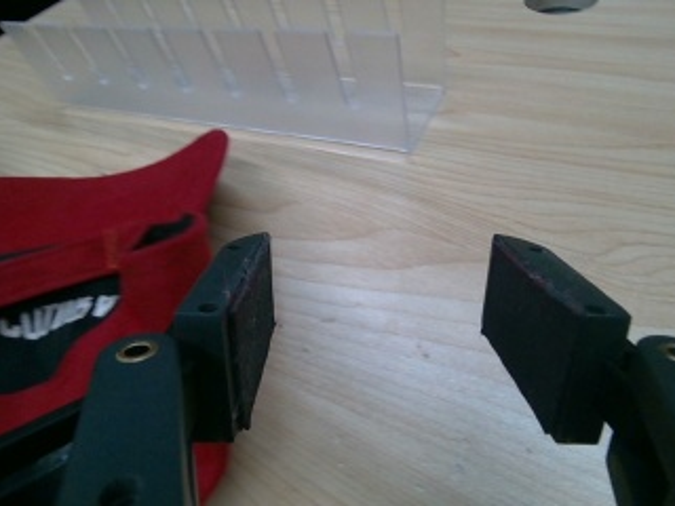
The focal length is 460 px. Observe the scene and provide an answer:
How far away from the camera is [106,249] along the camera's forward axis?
0.697 feet

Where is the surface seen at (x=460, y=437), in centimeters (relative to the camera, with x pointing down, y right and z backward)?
(6.2, 4.2, -15.3)

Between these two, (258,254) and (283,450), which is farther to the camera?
(283,450)

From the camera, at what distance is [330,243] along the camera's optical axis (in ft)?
0.722

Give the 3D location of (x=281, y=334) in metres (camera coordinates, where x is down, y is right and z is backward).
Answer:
(0.034, -0.023, -0.194)

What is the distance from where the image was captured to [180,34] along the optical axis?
0.832ft

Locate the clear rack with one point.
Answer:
(235,72)

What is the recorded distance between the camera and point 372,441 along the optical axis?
0.158 m

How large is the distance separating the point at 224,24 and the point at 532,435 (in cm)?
30.4

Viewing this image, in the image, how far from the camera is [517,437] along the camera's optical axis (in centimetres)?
15.0

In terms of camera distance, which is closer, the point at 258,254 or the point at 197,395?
the point at 197,395

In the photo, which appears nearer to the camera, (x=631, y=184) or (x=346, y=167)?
(x=631, y=184)

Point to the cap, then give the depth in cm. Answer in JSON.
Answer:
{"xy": [32, 262], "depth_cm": 20.5}

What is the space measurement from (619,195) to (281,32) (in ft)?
0.576

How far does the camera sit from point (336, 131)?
26.1cm

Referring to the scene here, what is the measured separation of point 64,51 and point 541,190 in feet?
1.032

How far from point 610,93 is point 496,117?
63 mm

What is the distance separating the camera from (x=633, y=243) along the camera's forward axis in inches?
7.40

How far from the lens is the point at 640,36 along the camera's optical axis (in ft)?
0.910
